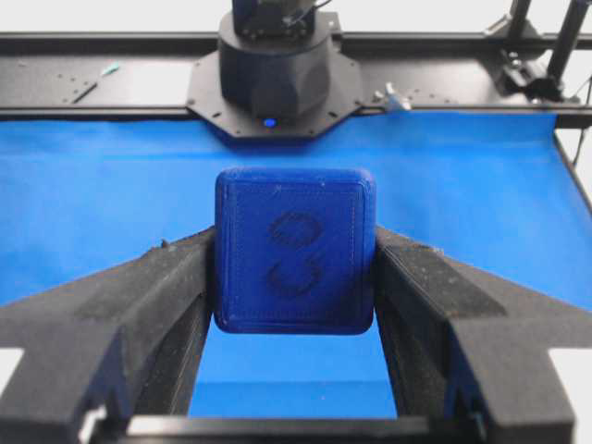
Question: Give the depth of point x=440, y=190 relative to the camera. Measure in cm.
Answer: About 60.7 cm.

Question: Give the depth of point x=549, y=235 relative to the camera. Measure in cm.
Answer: About 56.5 cm.

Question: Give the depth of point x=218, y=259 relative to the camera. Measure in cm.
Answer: About 14.1 cm.

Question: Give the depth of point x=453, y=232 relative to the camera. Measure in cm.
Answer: About 56.7 cm.

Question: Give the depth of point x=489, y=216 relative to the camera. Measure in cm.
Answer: About 58.2 cm.

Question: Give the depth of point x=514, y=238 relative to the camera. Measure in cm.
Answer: About 56.2 cm.

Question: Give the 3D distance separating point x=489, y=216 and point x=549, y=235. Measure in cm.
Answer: About 5.8 cm.

